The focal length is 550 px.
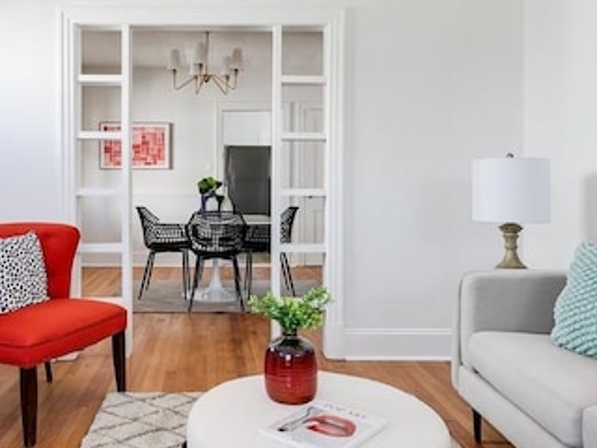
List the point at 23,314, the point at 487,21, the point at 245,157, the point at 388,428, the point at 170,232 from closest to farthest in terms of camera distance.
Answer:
the point at 388,428, the point at 23,314, the point at 487,21, the point at 170,232, the point at 245,157

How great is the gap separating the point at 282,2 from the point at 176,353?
7.83 feet

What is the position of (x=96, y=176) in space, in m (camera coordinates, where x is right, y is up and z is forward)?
(-2.65, 0.62, 6.73)

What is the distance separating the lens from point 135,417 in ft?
8.46

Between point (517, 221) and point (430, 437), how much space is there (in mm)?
1564

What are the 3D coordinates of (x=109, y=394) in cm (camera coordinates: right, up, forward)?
(-102, -91, 282)

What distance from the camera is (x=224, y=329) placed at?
4.21 m

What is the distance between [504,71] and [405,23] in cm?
70

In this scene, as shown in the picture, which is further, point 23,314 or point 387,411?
point 23,314

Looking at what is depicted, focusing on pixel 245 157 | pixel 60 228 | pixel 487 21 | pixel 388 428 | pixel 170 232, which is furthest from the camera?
pixel 245 157

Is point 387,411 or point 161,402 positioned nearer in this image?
point 387,411

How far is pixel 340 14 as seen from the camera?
3.52 meters

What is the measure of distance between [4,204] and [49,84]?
0.82m

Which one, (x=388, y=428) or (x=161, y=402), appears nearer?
(x=388, y=428)

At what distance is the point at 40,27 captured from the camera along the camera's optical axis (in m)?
3.16

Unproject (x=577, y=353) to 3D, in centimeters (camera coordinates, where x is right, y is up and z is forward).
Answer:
(99, -47, 227)

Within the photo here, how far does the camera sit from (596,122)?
10.4 ft

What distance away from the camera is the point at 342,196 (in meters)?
3.59

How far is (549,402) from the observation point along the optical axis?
1.97 metres

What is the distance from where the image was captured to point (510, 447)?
262 cm

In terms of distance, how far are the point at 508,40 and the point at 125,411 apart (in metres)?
3.22

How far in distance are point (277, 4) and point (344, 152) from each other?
3.39 ft

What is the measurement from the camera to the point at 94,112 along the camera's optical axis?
6565 millimetres
